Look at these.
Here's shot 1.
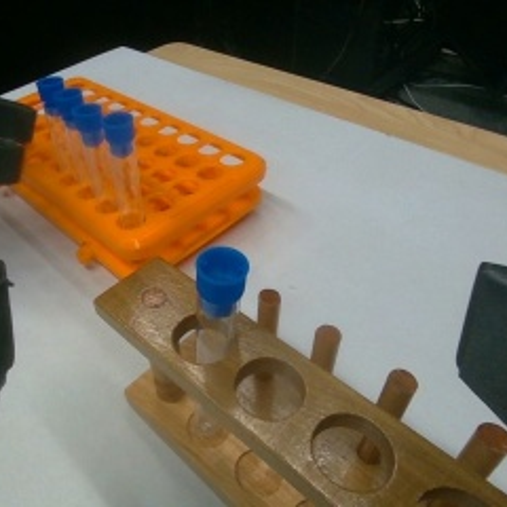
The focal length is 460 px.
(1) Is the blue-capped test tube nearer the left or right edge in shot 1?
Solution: left
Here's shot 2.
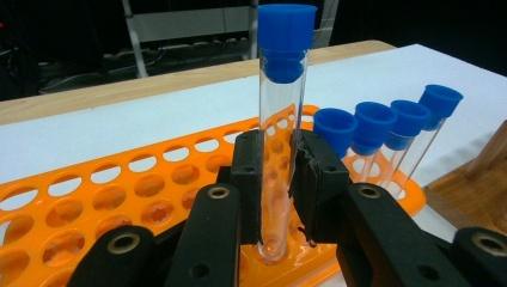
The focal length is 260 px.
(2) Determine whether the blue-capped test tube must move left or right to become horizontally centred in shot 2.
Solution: left
